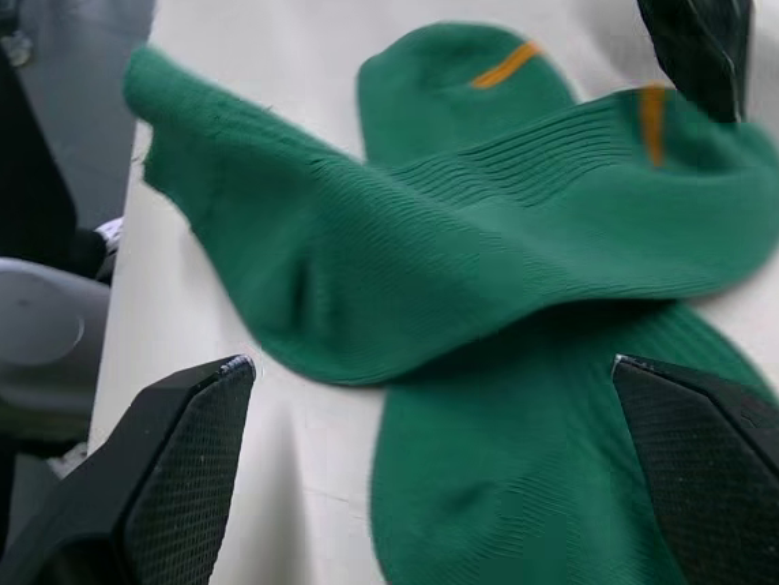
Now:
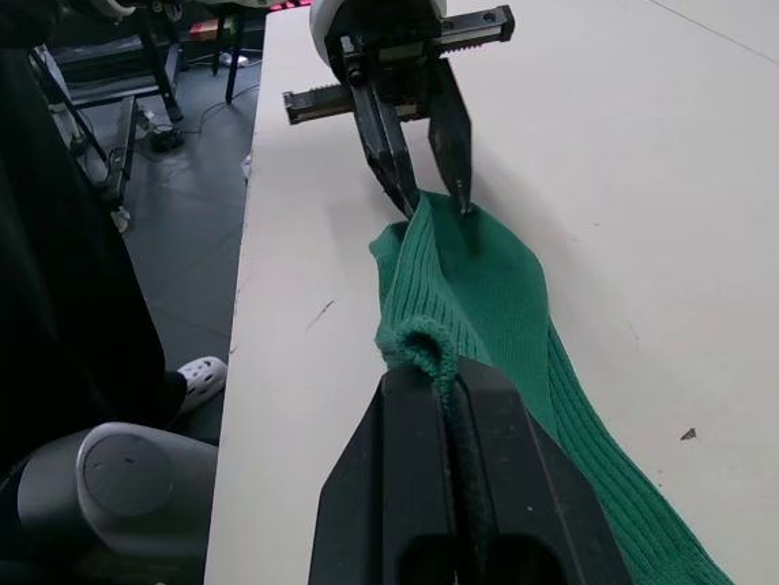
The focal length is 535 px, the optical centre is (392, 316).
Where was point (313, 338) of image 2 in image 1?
hidden
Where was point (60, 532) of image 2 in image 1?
out of view
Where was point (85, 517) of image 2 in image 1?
out of view
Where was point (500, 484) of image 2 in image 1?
on the gripper
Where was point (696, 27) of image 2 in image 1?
out of view
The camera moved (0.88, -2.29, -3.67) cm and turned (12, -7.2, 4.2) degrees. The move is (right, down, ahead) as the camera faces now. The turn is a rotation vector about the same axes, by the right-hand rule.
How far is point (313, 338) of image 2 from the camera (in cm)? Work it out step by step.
Same point in image 1: hidden, so can't triangulate
Estimated depth ~ 22.1 cm
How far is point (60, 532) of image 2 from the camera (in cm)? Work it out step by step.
Same point in image 1: out of view, so can't triangulate
Estimated depth ~ 28.5 cm
